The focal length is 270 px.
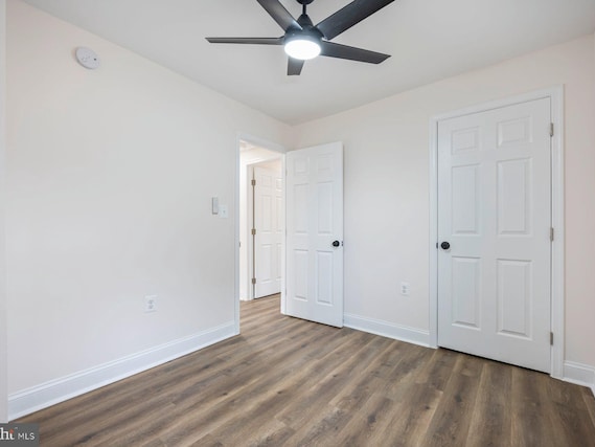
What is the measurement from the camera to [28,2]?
1683mm

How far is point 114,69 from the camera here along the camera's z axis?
208 cm

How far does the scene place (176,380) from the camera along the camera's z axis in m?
2.07

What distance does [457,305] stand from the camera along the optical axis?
8.04ft

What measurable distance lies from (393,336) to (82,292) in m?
2.72

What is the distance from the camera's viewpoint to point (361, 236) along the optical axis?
307cm

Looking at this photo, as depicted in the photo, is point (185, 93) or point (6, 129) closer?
point (6, 129)

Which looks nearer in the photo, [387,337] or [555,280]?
[555,280]

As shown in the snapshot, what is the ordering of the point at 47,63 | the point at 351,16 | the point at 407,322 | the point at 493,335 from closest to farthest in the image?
the point at 351,16, the point at 47,63, the point at 493,335, the point at 407,322

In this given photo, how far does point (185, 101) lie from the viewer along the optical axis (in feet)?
8.31

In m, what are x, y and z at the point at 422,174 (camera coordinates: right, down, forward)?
(1.22, -0.48, 2.64)

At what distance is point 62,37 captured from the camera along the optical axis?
1829 millimetres

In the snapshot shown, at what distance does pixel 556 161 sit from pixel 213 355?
3.17m

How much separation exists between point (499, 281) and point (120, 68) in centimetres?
345

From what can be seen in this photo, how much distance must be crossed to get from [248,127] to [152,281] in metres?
1.87

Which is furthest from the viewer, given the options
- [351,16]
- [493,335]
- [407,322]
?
[407,322]

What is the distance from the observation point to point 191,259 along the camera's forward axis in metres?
2.57

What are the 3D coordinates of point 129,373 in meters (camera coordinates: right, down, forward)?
(-1.29, 1.15, 2.13)

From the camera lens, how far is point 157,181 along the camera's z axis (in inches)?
91.6

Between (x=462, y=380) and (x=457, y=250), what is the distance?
3.41ft

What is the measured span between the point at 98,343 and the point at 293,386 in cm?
143

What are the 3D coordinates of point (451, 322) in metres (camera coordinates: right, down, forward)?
(1.40, 0.91, 2.48)

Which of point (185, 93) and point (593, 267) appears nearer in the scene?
point (593, 267)
